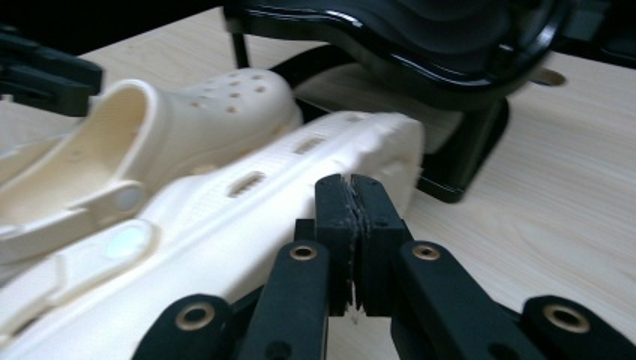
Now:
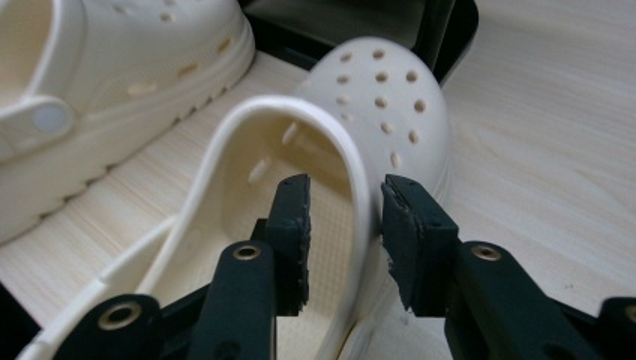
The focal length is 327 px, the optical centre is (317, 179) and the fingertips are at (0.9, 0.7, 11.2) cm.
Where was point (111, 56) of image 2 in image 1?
[182, 142]
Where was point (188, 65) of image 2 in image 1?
[244, 148]
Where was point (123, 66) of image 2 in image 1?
[190, 151]
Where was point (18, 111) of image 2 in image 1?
[104, 195]
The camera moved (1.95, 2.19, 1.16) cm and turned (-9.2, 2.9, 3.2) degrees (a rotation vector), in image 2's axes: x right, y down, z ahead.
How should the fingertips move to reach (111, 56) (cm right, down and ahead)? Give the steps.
Same point in image 1: (182, 142)
Lens distortion: small
With the camera's turn undone = (182, 142) rotated by (9.2, -2.9, -3.2) degrees = (154, 94)
Disparity in x = 154 − 111 = 43 px
Pixels from centre = 154 − 317 = -163 px
Depth = (focal length × move right − pixels from centre × move ahead) ÷ disparity = (327 × 1.95 − (-163) × 1.16) ÷ 43 = (637.65 − (-189.08)) ÷ 43 = 826.73 ÷ 43 = 19.2 cm
Right of the camera = (x − centre x) × depth ÷ focal length = (111 − 317) × 19.2 ÷ 327 = -12.1 cm
Down from the camera = (y − centre y) × depth ÷ focal length = (56 − 179) × 19.2 ÷ 327 = -7.2 cm
From the fingertips = (right, down, depth) − fingertips = (-12.1, -7.2, 19.2) − (0.9, 0.7, 11.2) = (-13.0, -7.9, 8.0) cm
Between the fingers? no
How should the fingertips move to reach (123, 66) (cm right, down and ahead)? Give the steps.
Same point in image 1: (190, 151)
Lens distortion: small
With the camera's turn undone = (190, 151) rotated by (9.2, -2.9, -3.2) degrees = (164, 104)
Disparity in x = 164 − 123 = 41 px
Pixels from centre = 164 − 317 = -153 px
Depth = (focal length × move right − pixels from centre × move ahead) ÷ disparity = (327 × 1.95 − (-153) × 1.16) ÷ 41 = (637.65 − (-177.48)) ÷ 41 = 815.13 ÷ 41 = 19.9 cm
Right of the camera = (x − centre x) × depth ÷ focal length = (123 − 317) × 19.9 ÷ 327 = -11.8 cm
Down from the camera = (y − centre y) × depth ÷ focal length = (66 − 179) × 19.9 ÷ 327 = -6.9 cm
From the fingertips = (right, down, depth) − fingertips = (-11.8, -6.9, 19.9) − (0.9, 0.7, 11.2) = (-12.7, -7.6, 8.7) cm
Between the fingers? no
